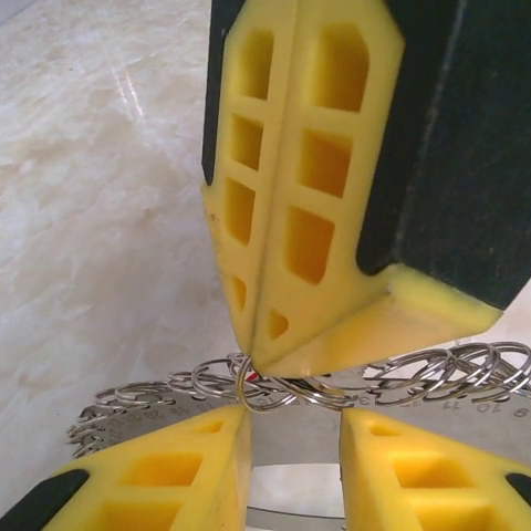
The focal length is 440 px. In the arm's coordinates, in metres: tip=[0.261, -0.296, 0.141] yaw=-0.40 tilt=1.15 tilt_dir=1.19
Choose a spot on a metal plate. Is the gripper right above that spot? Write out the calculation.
Metal plate: at (510, 431)
Going straight down, the gripper lands at: (296, 427)
Gap right in the picture: about 0.061 m
Gap up in the picture: about 0.010 m
Picture right, in the arm's axes = (cos(yaw), sin(yaw)) = (cos(-0.40), sin(-0.40)) = (0.921, -0.389)
Picture up, in the arm's axes = (-sin(yaw), cos(yaw)) = (0.389, 0.921)
Move = gap right * picture right + gap up * picture up = 0.061 * (0.921, -0.389) + 0.010 * (0.389, 0.921) = (0.060, -0.015) m
Goal = tip + move = (0.261, -0.296) + (0.060, -0.015) = (0.321, -0.311) m
Distance to move = sqrt(0.060^2 + (-0.015)^2) = 0.062 m
Lined up (within 0.02 m)? 0.062 >= 0.02, so no
